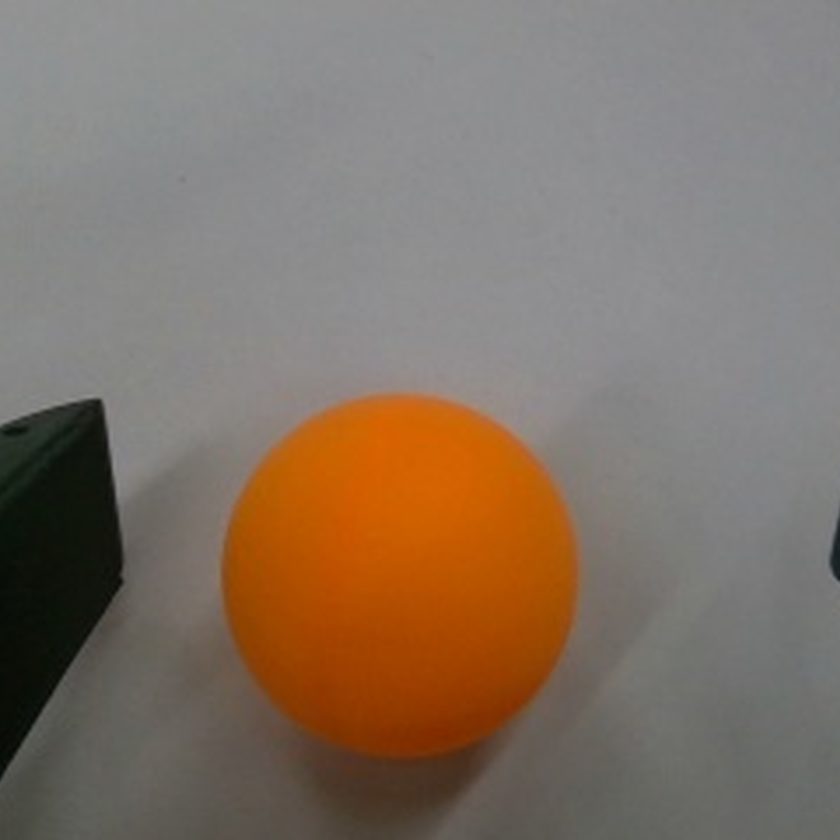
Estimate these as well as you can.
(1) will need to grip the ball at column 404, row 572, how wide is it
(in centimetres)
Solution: 3.9 centimetres
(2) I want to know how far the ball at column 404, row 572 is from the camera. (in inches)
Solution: 2.9 inches
